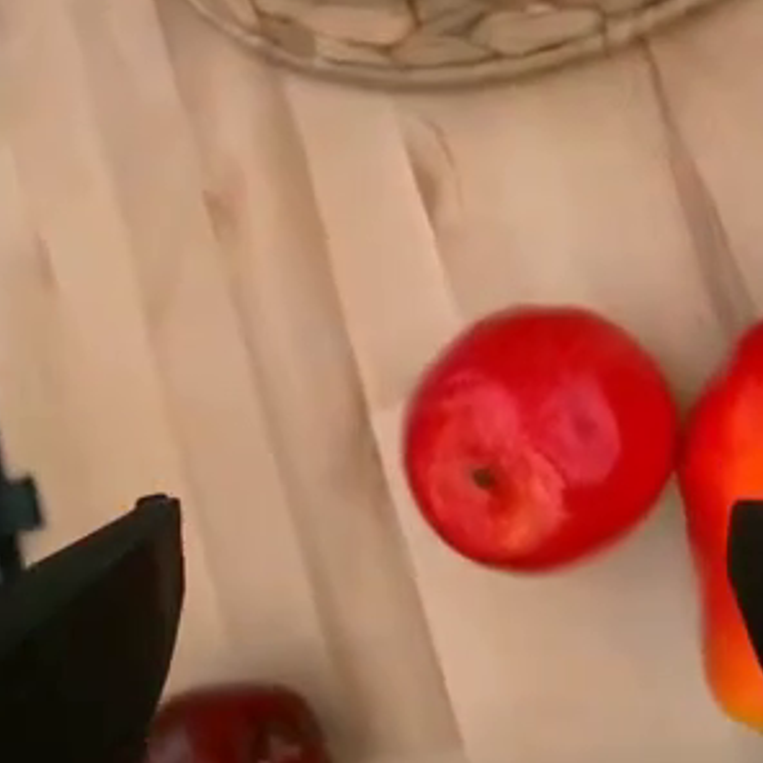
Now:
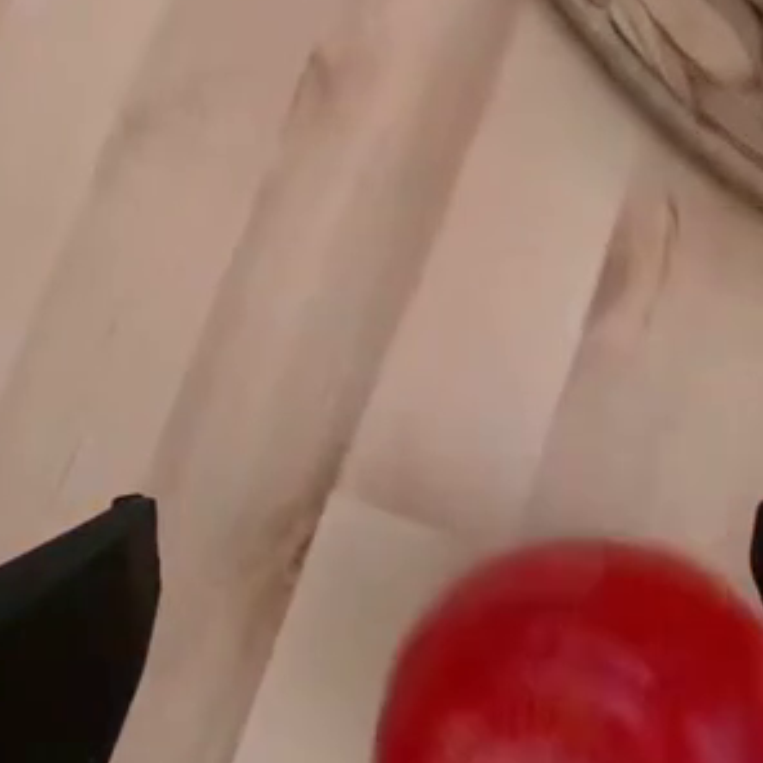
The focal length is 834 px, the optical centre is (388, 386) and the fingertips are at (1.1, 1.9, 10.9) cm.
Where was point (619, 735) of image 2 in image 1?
[499, 407]
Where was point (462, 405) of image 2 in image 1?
[400, 318]
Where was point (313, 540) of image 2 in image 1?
[377, 443]
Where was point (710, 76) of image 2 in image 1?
[390, 44]
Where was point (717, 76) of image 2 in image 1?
[394, 40]
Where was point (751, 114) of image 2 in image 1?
[426, 45]
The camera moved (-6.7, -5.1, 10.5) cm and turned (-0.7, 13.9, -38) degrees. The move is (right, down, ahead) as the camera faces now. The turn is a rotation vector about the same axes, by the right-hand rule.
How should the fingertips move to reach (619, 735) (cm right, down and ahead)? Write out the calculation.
Same point in image 1: (499, 407)
Lens distortion: small
Corrected for the turn = (499, 407) rotated by (0.7, -13.9, 38) degrees = (277, 396)
Disparity in x = 277 - 619 = -342 px
Pixels from centre = 277 - 388 = -111 px
Depth = (focal length · move right - pixels from centre · move ahead) / disparity = (834 · (-6.7) - (-111) · 10.5) / (-342) = (-5587.8 - (-1165.5)) / (-342) = -4422.3 / (-342) = 12.9 cm
Right of the camera = (x - centre x) · depth / focal length = (619 - 388) · 12.9 / 834 = 3.6 cm
Down from the camera = (y - centre y) · depth / focal length = (735 - 386) · 12.9 / 834 = 5.4 cm
Offset = (right, down, depth) - fingertips = (3.6, 5.4, 12.9) - (1.1, 1.9, 10.9) = (2.5, 3.5, 2.0) cm
If I closed now, would that point be between the fingertips? no
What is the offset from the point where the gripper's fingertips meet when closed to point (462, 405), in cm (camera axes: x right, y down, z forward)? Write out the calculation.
Same point in image 1: (400, 318)
Lens distortion: small
Corrected for the turn = (400, 318) rotated by (0.7, -13.9, 38) degrees = (253, 264)
Disparity in x = 253 - 462 = -209 px
Pixels from centre = 253 - 388 = -135 px
Depth = (focal length · move right - pixels from centre · move ahead) / disparity = (834 · (-6.7) - (-135) · 10.5) / (-209) = (-5587.8 - (-1417.5)) / (-209) = -4170.3 / (-209) = 20.0 cm
Right of the camera = (x - centre x) · depth / focal length = (462 - 388) · 20.0 / 834 = 1.8 cm
Down from the camera = (y - centre y) · depth / focal length = (405 - 386) · 20.0 / 834 = 0.5 cm
Offset = (right, down, depth) - fingertips = (1.8, 0.5, 20.0) - (1.1, 1.9, 10.9) = (0.7, -1.4, 9.1) cm
If I closed now, would that point be between the fingertips? no
